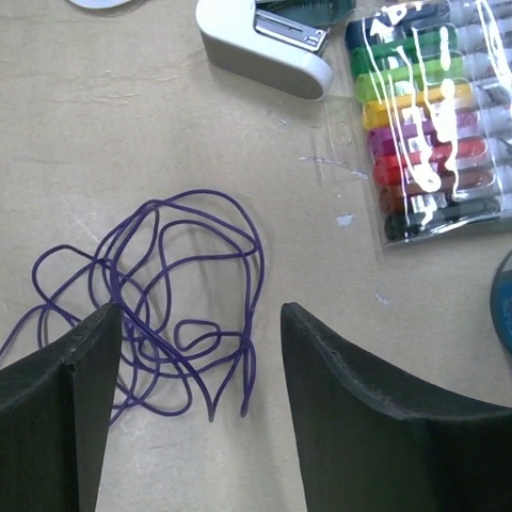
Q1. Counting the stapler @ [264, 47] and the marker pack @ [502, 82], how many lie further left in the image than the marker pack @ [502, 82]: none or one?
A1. one

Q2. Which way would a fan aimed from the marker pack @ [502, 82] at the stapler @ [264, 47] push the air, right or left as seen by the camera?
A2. left

